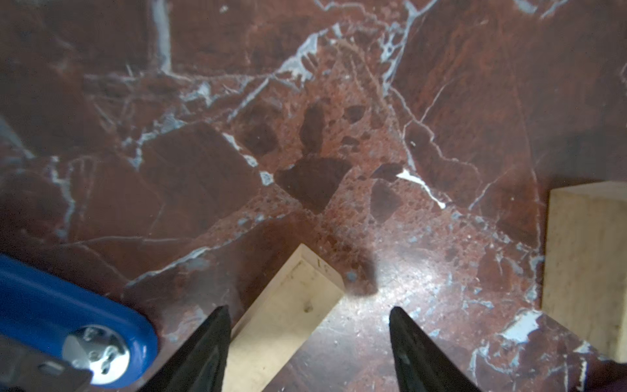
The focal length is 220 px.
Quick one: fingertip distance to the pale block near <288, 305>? 0.012 meters.
